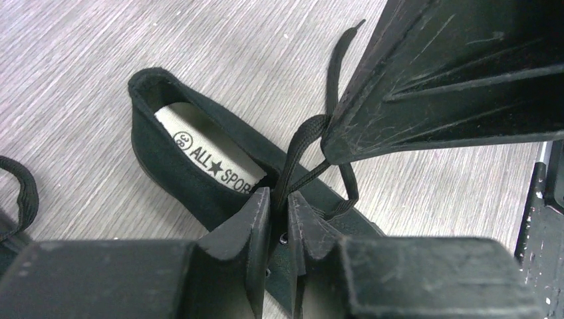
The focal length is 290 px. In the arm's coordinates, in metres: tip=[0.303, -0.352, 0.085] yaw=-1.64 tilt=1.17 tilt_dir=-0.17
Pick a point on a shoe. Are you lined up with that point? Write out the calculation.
Shoe: at (208, 159)
Where the gripper would land, going straight down: (275, 195)
Gap right in the image ~ -0.035 m
Gap up in the image ~ 0.030 m
Image right, in the arm's axes = (cos(yaw), sin(yaw)) = (cos(-1.64), sin(-1.64)) = (-0.069, -0.998)
Image up, in the arm's axes = (-sin(yaw), cos(yaw)) = (0.998, -0.069)
Move = gap right * image right + gap up * image up = -0.035 * (-0.069, -0.998) + 0.030 * (0.998, -0.069) = (0.032, 0.033) m
New position = tip + move = (0.303, -0.352) + (0.032, 0.033) = (0.335, -0.319) m
Length of the move = sqrt(0.032**2 + 0.033**2) = 0.046 m
Lined up (within 0.02 m)? 0.046 >= 0.02, so no
